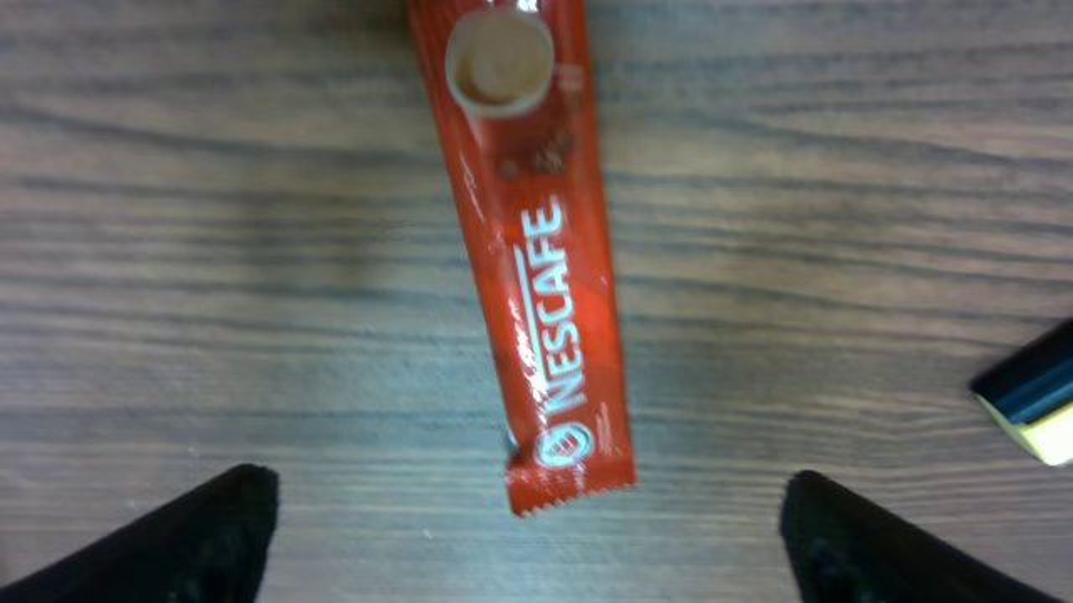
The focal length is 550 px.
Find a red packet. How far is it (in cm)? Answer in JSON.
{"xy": [500, 49], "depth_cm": 9.1}
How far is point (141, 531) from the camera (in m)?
0.068
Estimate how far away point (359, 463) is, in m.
0.142
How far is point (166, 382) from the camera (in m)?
0.130
